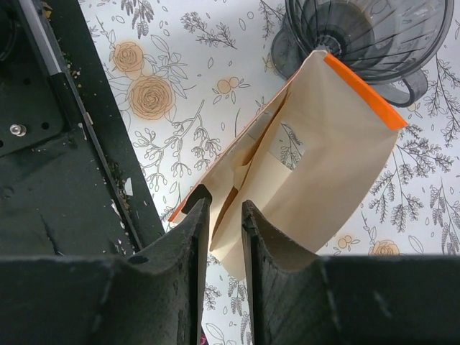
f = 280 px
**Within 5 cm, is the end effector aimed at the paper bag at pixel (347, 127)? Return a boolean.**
false

